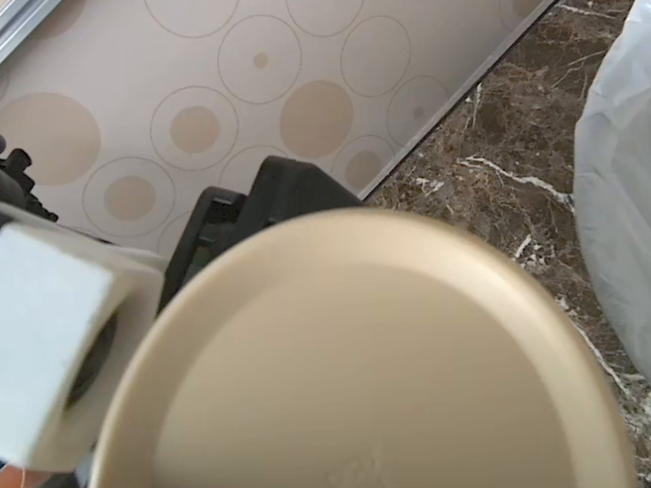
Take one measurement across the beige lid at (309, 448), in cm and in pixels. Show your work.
Actual size ≈ 7.7 cm
Endpoints: (98, 448), (630, 448)
Apparent size = 630 − 98 = 532 px
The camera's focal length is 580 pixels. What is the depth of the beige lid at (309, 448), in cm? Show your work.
Distance from the camera = focal length × actual size / apparent size = 580 × 7.7 / 532 = 8.4 cm
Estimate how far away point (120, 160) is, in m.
0.677
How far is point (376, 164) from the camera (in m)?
0.845
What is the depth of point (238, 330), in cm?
9.1
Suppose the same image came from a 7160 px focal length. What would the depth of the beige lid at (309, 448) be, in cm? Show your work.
Distance from the camera = focal length × actual size / apparent size = 7160 × 7.7 / 532 = 103.6 cm
